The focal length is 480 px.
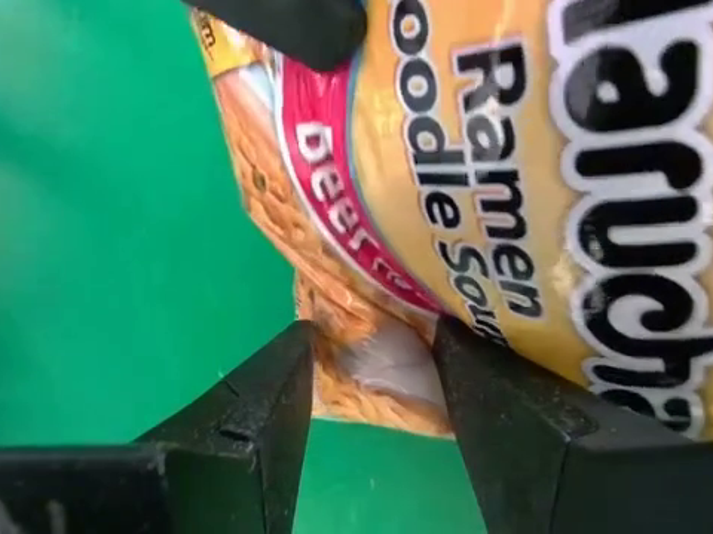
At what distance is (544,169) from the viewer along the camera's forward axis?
6.3 cm

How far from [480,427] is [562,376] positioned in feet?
0.061

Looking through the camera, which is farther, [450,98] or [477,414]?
[477,414]

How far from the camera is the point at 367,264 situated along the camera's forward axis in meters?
0.095

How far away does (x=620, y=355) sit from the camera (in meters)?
0.070

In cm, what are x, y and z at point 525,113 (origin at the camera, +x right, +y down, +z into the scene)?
(2.1, -1.9, 6.1)

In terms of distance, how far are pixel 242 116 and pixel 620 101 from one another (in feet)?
0.212

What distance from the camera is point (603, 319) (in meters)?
0.069

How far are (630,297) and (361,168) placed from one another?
0.045 meters

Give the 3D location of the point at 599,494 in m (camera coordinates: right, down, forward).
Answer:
(0.028, 0.026, 0.056)

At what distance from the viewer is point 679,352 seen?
66mm

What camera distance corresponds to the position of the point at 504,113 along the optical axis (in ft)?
0.206

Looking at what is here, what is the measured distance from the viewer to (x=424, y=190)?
77mm

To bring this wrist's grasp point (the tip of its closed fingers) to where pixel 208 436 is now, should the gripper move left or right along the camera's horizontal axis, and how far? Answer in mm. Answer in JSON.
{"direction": "left", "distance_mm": 26}

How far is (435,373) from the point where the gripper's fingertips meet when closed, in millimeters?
11

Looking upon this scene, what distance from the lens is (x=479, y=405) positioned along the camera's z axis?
8.7cm

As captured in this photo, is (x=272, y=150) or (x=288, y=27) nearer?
(x=288, y=27)

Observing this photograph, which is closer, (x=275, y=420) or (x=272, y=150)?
(x=275, y=420)

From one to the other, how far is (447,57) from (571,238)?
2.9cm

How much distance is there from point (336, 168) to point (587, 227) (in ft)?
0.140

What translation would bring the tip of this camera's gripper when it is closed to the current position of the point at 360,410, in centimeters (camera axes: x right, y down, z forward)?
(-0.7, 1.3, -0.4)

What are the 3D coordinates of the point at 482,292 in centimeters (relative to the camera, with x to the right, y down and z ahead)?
(2.1, 0.4, 8.1)

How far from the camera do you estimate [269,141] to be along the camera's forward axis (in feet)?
0.303
